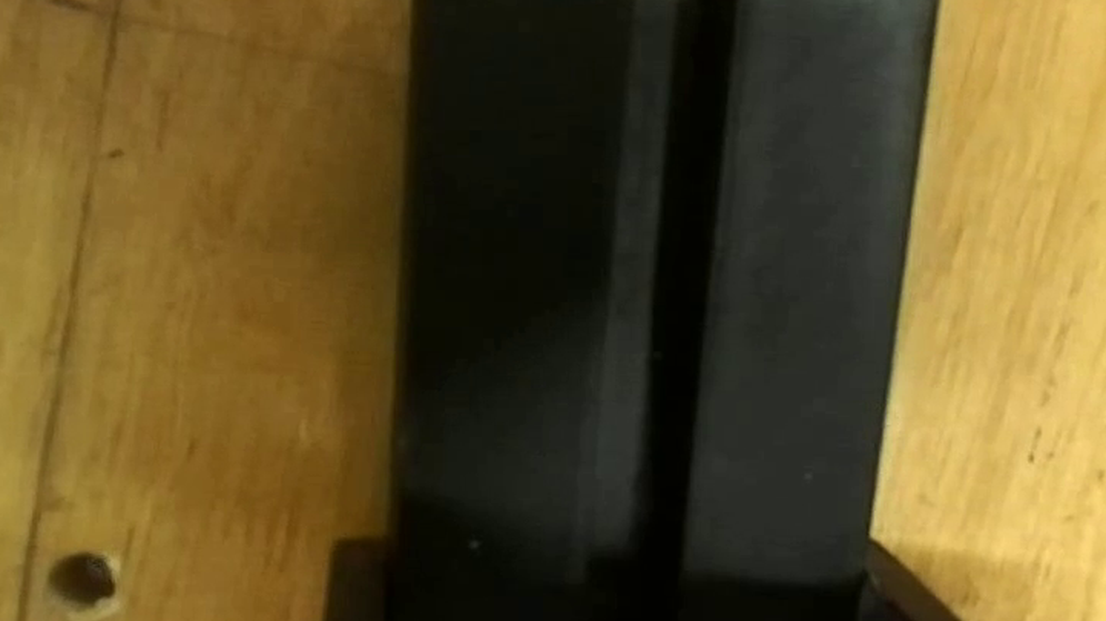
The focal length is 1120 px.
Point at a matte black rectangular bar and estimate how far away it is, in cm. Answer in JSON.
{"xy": [815, 51], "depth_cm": 13.1}
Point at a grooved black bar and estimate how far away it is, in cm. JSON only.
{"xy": [522, 25], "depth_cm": 12.9}
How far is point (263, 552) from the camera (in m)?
0.17
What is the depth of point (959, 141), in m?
0.16
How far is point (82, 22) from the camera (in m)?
0.15
